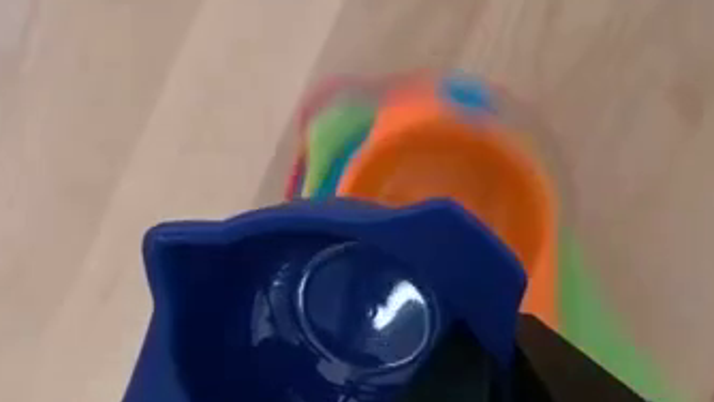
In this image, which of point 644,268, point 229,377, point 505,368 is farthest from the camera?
point 644,268

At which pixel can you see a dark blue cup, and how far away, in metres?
[306,347], 0.115 metres

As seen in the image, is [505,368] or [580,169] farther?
[580,169]

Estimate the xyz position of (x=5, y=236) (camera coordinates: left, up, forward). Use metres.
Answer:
(0.125, -0.013, 0.262)

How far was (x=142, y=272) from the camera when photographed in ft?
0.85

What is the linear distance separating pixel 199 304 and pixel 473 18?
18.4 centimetres

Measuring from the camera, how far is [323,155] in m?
0.20

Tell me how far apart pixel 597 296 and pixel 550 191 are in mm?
43

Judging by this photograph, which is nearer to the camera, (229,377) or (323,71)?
(229,377)

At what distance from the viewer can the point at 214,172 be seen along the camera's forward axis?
260mm

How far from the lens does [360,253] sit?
0.11 meters

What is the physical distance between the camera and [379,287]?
0.11 metres

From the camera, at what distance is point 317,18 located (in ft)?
0.86

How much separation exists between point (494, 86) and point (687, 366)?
0.419 ft

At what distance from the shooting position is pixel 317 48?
26.0 cm

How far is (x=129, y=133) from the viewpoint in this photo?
0.26 metres

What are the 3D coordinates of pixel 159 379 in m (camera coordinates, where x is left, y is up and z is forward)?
(0.030, -0.028, 0.110)
